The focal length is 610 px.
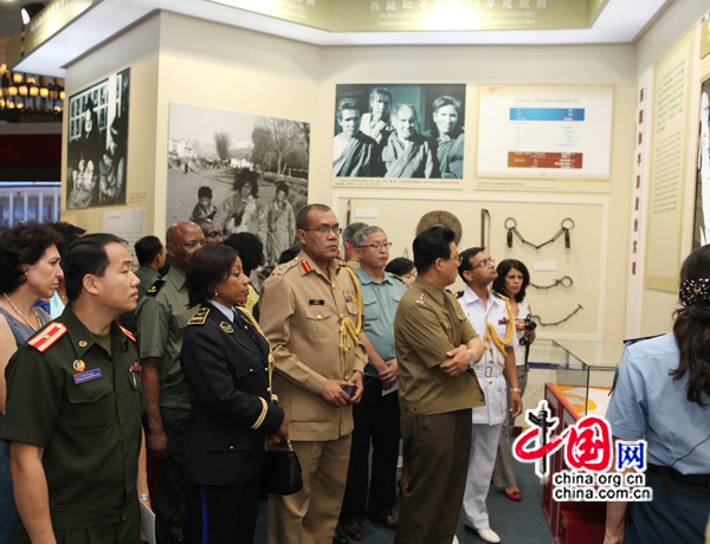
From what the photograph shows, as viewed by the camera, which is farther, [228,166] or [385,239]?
[228,166]

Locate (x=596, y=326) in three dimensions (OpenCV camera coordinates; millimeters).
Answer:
(2459, 559, 6172)

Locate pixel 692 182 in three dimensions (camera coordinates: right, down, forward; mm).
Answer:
(2440, -645, 4387)

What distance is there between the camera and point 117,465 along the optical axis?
5.96ft

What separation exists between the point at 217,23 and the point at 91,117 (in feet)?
6.50

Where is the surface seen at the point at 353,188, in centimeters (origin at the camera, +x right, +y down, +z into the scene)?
(-2, -90, 654)

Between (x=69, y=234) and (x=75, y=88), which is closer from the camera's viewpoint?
(x=69, y=234)

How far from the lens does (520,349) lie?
468cm

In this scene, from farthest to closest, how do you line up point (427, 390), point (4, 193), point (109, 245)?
point (4, 193) > point (427, 390) > point (109, 245)

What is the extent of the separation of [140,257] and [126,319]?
74cm

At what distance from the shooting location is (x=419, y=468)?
3.04m

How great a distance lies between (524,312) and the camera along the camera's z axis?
15.8ft

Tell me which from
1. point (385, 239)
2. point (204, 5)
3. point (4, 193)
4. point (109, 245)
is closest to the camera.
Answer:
point (109, 245)

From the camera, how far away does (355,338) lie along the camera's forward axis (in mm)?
3111

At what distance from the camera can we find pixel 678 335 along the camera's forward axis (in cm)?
186

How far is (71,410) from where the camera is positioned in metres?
1.73

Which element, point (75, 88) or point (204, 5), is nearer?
point (204, 5)

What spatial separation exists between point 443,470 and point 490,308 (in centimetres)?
119

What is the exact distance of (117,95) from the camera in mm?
6262

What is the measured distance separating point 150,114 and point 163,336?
3.36m

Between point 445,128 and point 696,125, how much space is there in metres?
2.54

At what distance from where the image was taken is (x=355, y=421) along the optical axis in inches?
150

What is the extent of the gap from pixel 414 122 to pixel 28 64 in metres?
5.03
